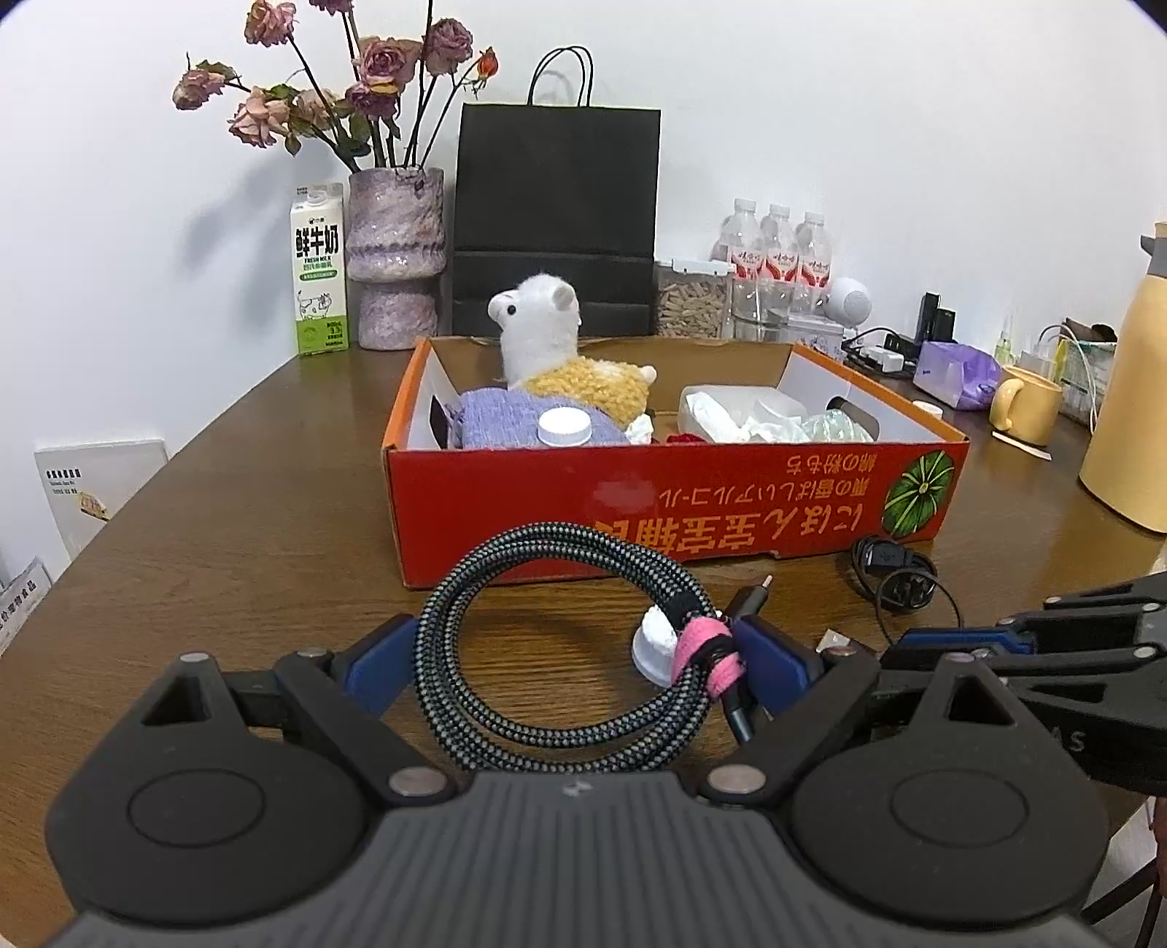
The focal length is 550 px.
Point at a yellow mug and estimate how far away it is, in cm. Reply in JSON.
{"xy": [1027, 402], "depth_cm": 49.7}
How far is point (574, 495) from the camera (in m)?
0.235
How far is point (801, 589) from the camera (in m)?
0.261
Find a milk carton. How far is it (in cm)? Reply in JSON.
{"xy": [318, 208], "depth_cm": 58.6}
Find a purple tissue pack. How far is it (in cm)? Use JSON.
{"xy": [962, 376], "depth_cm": 57.9}
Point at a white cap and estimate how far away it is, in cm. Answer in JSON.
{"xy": [565, 426], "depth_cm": 30.0}
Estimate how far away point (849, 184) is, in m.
0.720
